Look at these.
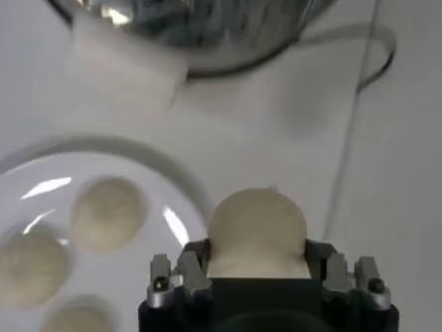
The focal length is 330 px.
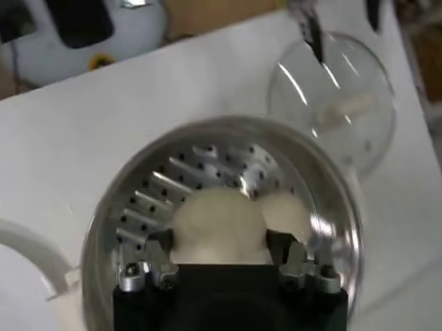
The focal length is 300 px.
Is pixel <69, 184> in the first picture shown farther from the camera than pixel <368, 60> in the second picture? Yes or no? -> no
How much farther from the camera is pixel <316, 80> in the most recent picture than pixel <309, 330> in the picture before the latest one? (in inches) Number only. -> 17.2
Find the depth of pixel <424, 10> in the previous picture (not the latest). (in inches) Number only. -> 21.8
